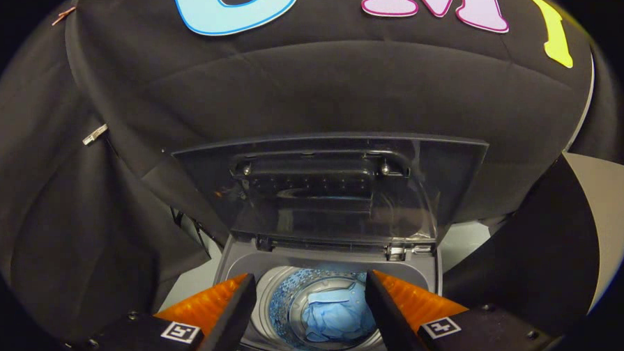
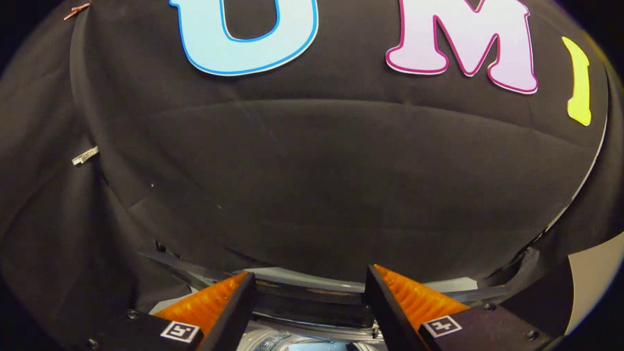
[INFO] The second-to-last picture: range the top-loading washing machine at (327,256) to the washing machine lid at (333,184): 6.4 inches.
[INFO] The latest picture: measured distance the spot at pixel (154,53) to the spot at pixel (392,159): 22.8 inches.
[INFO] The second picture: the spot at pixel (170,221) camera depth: 28.4 inches.
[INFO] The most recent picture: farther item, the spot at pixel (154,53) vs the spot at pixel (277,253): The spot at pixel (277,253).
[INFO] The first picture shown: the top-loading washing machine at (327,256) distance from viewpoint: 12.5 inches.
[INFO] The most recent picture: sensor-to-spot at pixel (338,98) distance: 14.8 inches.
